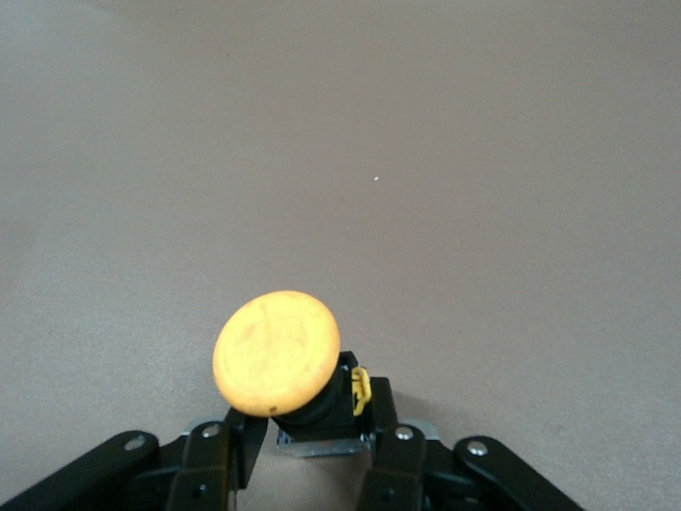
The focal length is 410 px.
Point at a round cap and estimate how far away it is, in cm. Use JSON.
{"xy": [278, 348], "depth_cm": 10.6}
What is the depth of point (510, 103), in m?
0.252
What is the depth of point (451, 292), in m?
0.196
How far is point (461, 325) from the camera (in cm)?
18.7
